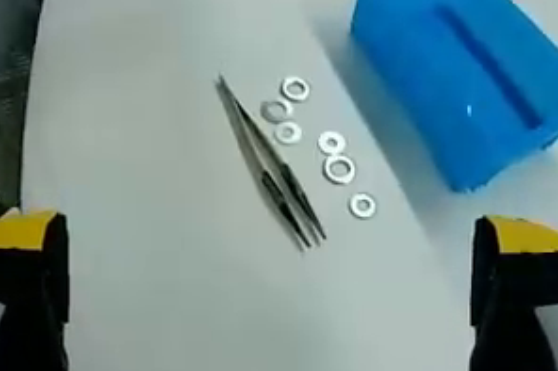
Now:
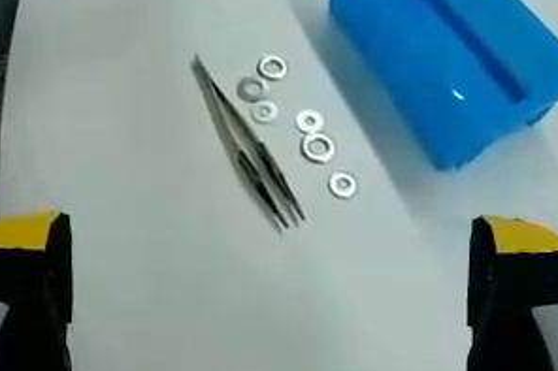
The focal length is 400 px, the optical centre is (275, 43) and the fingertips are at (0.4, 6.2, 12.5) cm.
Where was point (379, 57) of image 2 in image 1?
[400, 80]
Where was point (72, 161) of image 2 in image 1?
[93, 176]
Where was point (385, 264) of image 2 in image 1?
[401, 284]
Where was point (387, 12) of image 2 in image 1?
[409, 35]
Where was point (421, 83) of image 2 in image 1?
[440, 107]
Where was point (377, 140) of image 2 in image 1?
[397, 162]
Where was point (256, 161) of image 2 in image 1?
[280, 182]
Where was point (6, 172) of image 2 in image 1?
[26, 185]
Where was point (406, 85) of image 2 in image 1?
[425, 109]
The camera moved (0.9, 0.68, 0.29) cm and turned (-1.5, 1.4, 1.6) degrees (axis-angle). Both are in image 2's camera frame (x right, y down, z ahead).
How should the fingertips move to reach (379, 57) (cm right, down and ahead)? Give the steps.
In image 1: (400, 80)
Lens distortion: too large to triangulate
Depth ~ 24.9 cm
Right of the camera ~ 6.7 cm
Down from the camera ~ 0.9 cm
Offset = (right, down, depth) - fingertips = (6.7, 0.9, 24.9) - (0.4, 6.2, 12.5) = (6.3, -5.3, 12.4) cm
Between the fingers? no
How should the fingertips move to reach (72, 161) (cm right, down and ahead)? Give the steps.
In image 1: (93, 176)
Lens distortion: too large to triangulate
Depth ~ 19.2 cm
Right of the camera ~ -11.1 cm
Down from the camera ~ 6.5 cm
Offset = (right, down, depth) - fingertips = (-11.1, 6.5, 19.2) - (0.4, 6.2, 12.5) = (-11.5, 0.3, 6.7) cm
Between the fingers? no
